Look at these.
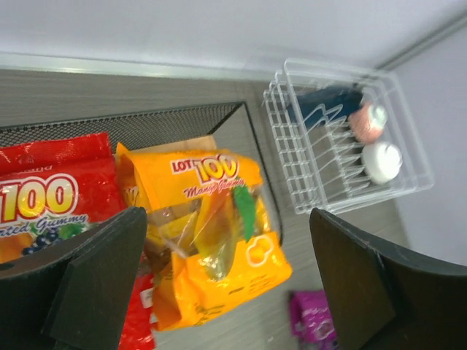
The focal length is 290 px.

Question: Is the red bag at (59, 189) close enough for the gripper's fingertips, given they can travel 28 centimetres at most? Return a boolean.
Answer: true

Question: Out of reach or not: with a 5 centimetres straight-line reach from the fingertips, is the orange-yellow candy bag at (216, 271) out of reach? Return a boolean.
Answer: true

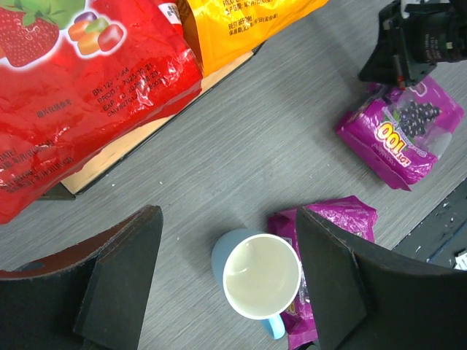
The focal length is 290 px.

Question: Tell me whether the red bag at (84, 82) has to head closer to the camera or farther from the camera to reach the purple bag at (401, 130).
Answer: farther

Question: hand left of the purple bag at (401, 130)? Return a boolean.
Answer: true

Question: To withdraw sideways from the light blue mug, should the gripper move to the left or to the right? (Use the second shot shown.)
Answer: left

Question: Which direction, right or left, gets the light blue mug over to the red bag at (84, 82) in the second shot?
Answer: left

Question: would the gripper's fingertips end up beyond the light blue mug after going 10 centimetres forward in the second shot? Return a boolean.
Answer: true

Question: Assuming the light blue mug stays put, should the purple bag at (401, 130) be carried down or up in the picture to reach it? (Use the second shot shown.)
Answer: down

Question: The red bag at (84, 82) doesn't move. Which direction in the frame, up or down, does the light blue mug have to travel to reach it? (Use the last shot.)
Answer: up

